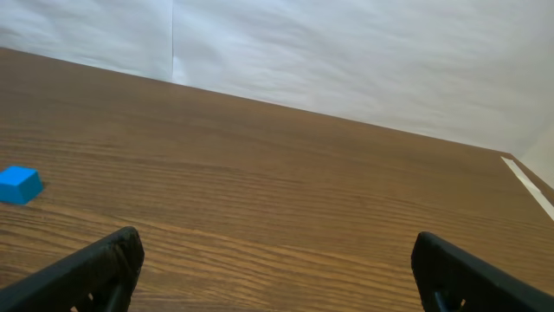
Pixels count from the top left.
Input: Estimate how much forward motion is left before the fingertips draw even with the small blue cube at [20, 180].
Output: Roughly 159 millimetres ahead of the tips.
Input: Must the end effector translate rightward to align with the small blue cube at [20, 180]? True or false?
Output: False
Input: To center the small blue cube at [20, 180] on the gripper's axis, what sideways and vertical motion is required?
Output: Go 259 millimetres left and 79 millimetres down.
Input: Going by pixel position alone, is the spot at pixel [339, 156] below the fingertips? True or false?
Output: False.
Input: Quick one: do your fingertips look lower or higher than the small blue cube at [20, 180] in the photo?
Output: The fingertips are lower in the photo.
